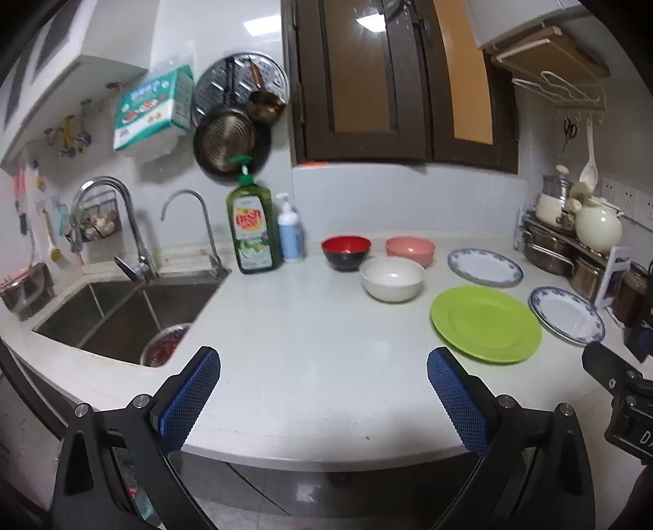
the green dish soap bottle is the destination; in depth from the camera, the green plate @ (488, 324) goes farther
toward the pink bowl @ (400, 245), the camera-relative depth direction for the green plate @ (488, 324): farther
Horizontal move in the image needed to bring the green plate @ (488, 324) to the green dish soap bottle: left.
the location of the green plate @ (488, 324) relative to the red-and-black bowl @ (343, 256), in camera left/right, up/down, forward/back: 235 mm to the right, 123 mm down and 176 mm back
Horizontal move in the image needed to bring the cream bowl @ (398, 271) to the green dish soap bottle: left.
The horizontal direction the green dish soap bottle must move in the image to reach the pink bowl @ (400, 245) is right.
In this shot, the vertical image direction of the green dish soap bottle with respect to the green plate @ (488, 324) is up.
